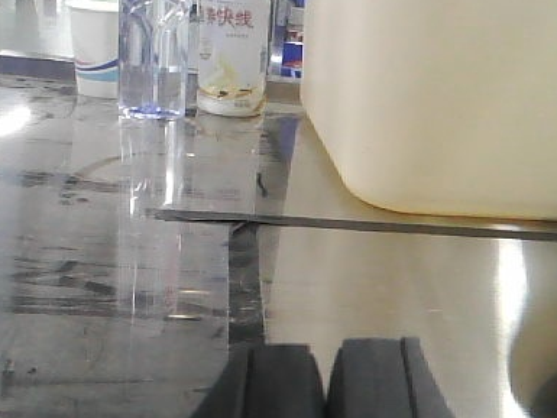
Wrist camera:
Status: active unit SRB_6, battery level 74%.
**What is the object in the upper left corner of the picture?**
A paper cup.

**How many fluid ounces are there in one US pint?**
There are 16 US fluid ounces in one US pint.

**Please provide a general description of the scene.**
The photo shows a glossy surface, dark on the left and tan on the right, with a seam running across it. A cup and two bottles stand towards the back on the left, and a large cream-coloured object with a rounded corner occupies the upper right. The dark tips of a gripper are visible at the bottom edge.

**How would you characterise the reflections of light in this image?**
Bright glare and mirror-like reflections are visible on the glossy surface.

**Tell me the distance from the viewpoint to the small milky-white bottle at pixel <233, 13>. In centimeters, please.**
The depth is 64.2 cm.

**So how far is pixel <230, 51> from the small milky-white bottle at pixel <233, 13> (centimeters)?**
Approximately 3.4 cm.

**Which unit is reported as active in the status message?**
SRB_6.

